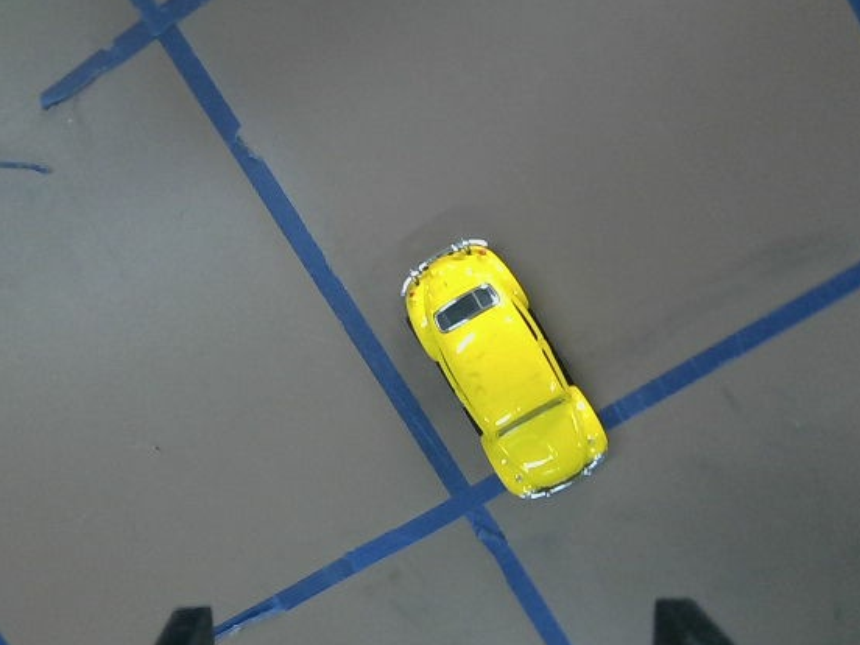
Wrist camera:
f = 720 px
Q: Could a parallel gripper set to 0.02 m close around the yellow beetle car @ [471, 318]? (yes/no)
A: No.
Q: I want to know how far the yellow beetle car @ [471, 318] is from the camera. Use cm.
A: About 28.0 cm.
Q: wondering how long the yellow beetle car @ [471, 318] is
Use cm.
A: About 11.0 cm.
